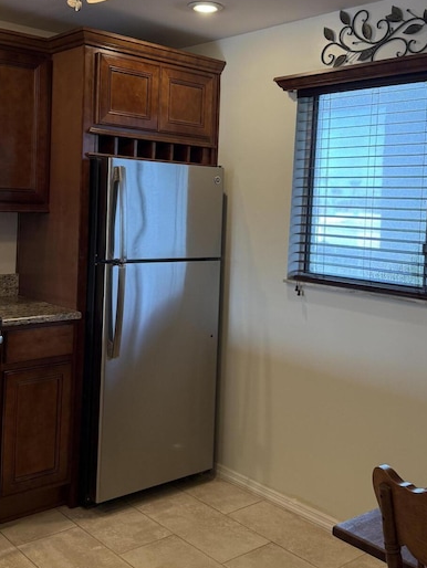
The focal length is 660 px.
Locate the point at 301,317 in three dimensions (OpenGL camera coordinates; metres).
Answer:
(0.42, -0.16, -3.19)

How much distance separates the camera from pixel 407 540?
1276 millimetres

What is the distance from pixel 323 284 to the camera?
3067 mm

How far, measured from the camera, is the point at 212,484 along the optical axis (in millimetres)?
3564

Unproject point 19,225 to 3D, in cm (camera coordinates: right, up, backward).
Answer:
(-102, 31, -344)

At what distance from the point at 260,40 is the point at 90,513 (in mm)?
2427

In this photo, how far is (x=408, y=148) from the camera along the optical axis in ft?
9.01

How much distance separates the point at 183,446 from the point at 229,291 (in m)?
0.82

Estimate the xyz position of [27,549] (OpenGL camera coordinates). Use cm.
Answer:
(-76, -108, -279)

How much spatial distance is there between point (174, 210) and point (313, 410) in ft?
3.75

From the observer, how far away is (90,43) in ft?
9.59

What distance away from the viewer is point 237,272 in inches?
138

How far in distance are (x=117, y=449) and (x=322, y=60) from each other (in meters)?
2.03

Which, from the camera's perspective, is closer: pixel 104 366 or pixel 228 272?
pixel 104 366

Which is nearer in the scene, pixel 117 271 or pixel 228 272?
pixel 117 271

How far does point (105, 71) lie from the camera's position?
2996mm

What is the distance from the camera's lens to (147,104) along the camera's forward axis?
10.4 feet

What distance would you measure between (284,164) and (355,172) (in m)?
0.40

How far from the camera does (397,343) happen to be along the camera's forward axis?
2.82 m

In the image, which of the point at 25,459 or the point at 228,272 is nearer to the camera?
the point at 25,459

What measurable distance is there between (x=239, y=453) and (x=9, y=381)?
130 centimetres
